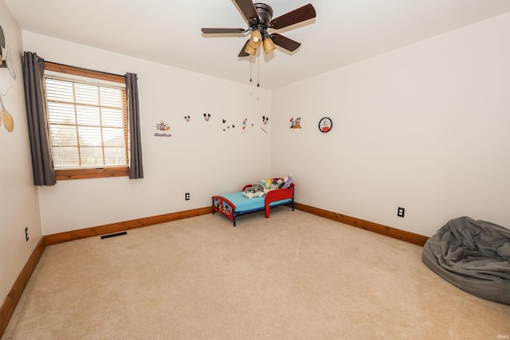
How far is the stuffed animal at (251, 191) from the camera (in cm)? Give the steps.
Endpoints: (241, 193), (264, 189)
Physical span ≈ 41.0 cm
Span in the image = √((264 - 241)² + (193 - 189)²) = 23 px
Focal length ≈ 210 px
Depth = focal length × physical span / span in the image = 210 × 41.0 / 23 = 374.3 cm
